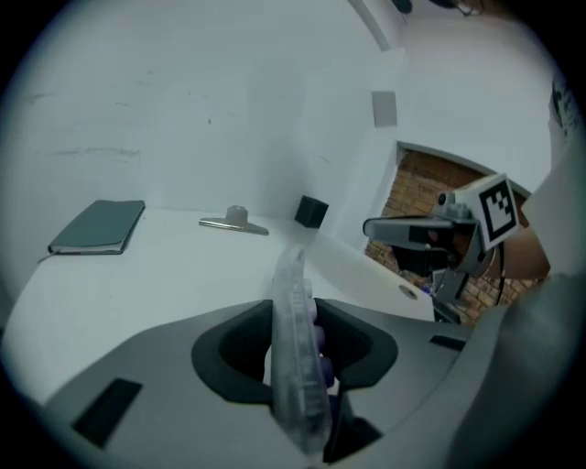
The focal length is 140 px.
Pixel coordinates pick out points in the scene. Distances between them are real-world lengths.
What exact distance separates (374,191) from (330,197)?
320 mm

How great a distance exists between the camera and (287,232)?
1.563ft

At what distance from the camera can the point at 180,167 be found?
11.76 inches

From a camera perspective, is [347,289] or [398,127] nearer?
[347,289]

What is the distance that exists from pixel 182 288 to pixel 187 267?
0.149 ft

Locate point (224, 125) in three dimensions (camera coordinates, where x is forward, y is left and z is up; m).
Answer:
(0.314, 0.197, 0.312)

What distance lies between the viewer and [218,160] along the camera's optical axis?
0.355 metres

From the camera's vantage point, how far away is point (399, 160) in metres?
0.812

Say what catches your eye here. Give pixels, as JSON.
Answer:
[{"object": "calculator", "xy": [295, 348]}]

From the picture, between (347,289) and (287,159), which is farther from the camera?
(287,159)

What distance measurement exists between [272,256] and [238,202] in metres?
0.264

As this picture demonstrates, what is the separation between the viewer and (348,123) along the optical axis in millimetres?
588

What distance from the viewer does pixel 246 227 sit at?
370 mm

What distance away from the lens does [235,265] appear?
238mm

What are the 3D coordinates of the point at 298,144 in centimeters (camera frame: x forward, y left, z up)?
(48.6, -1.8, 34.9)

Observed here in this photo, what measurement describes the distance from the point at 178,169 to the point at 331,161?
2.118 feet

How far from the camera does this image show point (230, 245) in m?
0.286

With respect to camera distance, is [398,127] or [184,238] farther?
[398,127]
